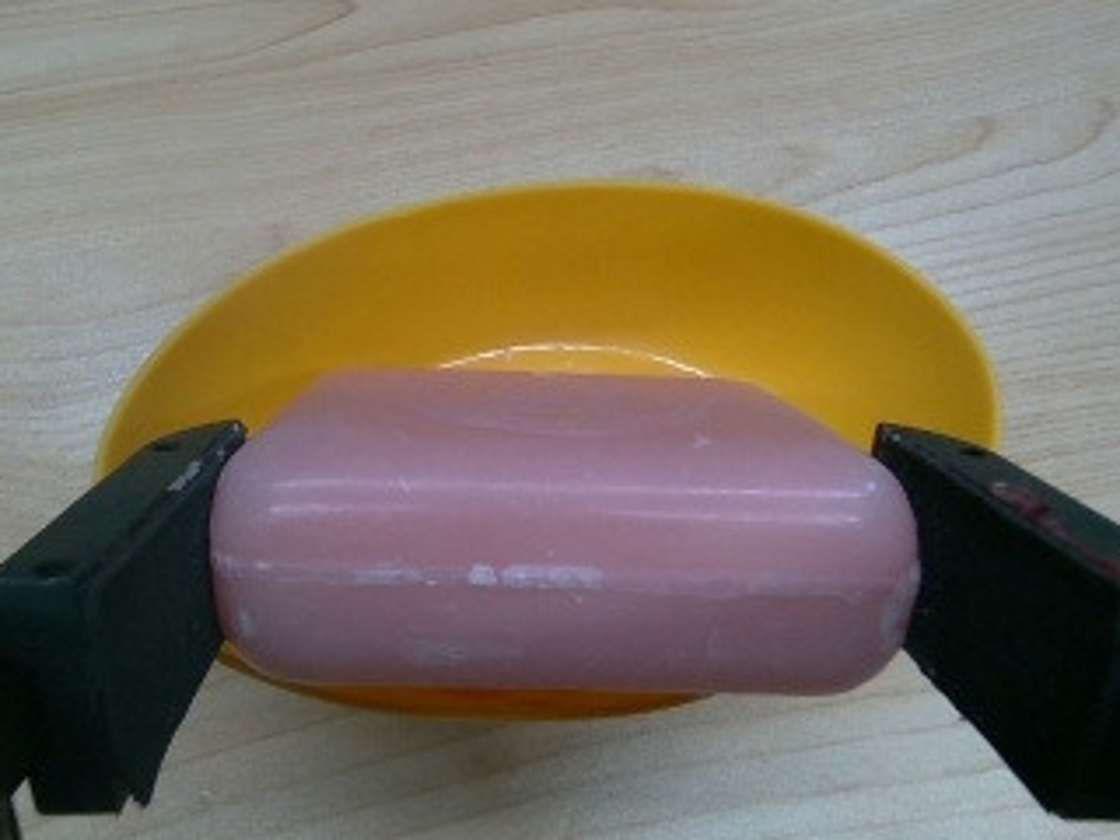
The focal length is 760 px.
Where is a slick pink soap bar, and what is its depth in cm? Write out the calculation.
Pixel: (491, 530)
Opposite edges: (214, 524), (914, 540)
Size in pixels = √((914 - 214)² + (540 - 524)²) = 700 px
Physical size ≈ 7.1 cm
Depth = focal length × physical size / size in pixels = 760 × 7.1 / 700 = 7.7 cm
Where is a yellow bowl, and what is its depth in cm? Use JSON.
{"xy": [610, 278], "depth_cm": 12.8}
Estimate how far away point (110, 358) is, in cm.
16.4
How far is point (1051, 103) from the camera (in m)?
0.194
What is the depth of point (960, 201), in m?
0.184
